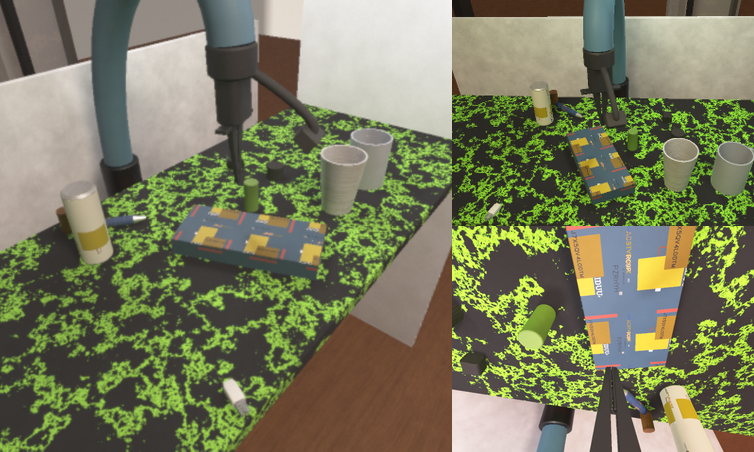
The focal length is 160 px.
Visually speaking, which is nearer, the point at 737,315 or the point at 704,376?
the point at 737,315

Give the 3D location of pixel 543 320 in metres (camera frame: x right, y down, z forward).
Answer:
(-0.070, -0.022, 0.183)

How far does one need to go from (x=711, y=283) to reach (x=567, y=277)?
174 mm

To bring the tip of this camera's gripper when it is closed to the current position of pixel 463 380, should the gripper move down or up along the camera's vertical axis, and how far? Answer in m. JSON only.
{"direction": "down", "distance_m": 0.060}

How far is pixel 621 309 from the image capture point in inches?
6.94

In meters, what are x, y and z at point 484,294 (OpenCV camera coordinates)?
(-0.152, -0.057, 0.200)

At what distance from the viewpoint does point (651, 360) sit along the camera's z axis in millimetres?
230

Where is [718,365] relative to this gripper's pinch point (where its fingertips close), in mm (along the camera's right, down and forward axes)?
(205, 24, 159)

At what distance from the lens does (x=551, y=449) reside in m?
0.36

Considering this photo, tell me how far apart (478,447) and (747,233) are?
2.210 feet

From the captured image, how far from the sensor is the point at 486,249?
0.17 meters

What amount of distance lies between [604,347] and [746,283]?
19.2cm

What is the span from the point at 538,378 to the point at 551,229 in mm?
257

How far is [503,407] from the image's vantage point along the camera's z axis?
0.51 m

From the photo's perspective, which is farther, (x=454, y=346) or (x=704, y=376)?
(x=704, y=376)

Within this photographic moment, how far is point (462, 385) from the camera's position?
1.069ft

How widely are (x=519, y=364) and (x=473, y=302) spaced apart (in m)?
0.12

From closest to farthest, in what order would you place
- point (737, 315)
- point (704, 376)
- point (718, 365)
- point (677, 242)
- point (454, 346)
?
point (677, 242) < point (737, 315) < point (454, 346) < point (718, 365) < point (704, 376)

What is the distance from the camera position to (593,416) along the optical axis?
1.879 feet

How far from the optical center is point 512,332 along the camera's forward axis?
0.784ft

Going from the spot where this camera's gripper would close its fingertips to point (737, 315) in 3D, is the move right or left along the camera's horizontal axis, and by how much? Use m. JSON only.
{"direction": "right", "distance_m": 0.182}

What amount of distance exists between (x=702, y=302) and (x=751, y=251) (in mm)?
66

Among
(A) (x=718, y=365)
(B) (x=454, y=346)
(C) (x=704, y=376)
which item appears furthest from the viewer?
(C) (x=704, y=376)

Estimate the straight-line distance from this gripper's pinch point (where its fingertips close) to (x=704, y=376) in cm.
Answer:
26.8

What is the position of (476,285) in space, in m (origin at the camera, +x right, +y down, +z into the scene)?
(-0.157, -0.067, 0.192)

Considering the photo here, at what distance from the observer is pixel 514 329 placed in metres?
0.23

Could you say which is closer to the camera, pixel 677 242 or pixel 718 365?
pixel 677 242
